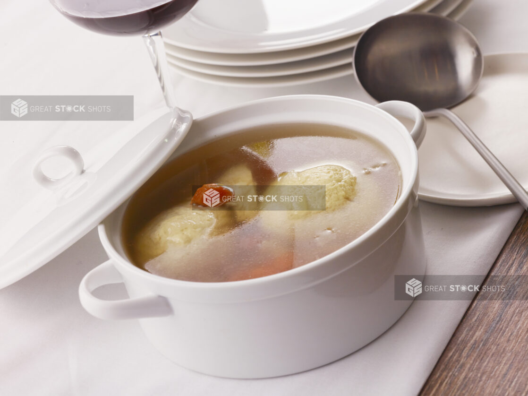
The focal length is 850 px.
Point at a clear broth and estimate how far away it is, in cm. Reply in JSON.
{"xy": [264, 227], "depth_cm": 55.1}
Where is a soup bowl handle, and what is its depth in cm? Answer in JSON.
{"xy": [117, 305], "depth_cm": 49.7}
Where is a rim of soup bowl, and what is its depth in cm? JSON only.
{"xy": [293, 274], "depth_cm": 47.0}
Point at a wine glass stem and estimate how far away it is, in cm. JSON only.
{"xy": [160, 65], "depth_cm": 65.8}
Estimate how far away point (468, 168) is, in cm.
62.5
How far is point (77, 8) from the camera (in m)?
0.580
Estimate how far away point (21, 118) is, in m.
0.871
